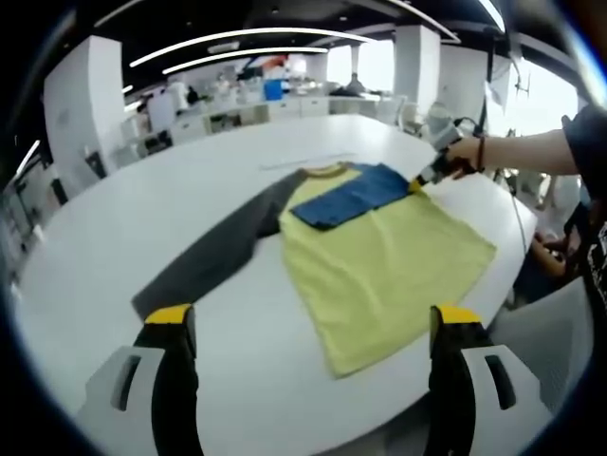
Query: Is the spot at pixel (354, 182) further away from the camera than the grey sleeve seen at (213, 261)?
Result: Yep.
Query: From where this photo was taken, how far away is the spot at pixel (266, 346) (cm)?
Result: About 19.0 centimetres.
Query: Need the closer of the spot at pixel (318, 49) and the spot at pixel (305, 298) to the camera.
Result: The spot at pixel (305, 298).
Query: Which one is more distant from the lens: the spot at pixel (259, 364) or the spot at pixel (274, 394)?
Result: The spot at pixel (259, 364).
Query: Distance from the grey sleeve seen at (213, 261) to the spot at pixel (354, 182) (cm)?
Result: About 33.4 centimetres.
